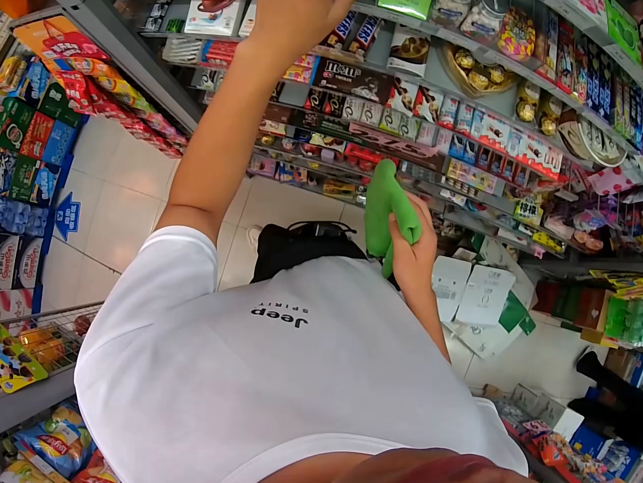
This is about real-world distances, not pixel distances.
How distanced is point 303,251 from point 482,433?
393 millimetres

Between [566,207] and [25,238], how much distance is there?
106.40 inches

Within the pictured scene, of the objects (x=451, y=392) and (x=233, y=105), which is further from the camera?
(x=233, y=105)

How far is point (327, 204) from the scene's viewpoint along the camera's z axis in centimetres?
152.4

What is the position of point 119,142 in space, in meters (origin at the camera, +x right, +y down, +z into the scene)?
(-1.260, -0.616, 1.562)

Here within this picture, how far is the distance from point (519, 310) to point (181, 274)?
168.3cm

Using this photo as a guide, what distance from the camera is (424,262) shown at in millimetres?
400

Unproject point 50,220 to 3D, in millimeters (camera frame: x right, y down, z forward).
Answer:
(-1808, -133, 1464)

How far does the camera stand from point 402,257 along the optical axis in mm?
400

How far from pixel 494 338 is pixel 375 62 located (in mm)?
1529

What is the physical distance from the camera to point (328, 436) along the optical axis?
0.16 metres

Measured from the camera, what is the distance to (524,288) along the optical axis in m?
1.40

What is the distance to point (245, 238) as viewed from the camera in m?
1.55

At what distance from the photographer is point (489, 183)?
0.75 meters

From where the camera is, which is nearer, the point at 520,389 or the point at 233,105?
the point at 233,105

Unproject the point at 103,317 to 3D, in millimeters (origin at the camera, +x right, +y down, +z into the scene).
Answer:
(-169, 60, 191)

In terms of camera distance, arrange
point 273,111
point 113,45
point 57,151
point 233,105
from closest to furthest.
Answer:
point 233,105 < point 113,45 < point 273,111 < point 57,151

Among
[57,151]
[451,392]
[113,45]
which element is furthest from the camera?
[57,151]

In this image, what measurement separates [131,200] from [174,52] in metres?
1.34

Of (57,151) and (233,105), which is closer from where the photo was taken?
(233,105)

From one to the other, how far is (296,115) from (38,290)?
6.905ft

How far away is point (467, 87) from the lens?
15.40 inches

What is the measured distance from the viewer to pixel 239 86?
0.27 metres
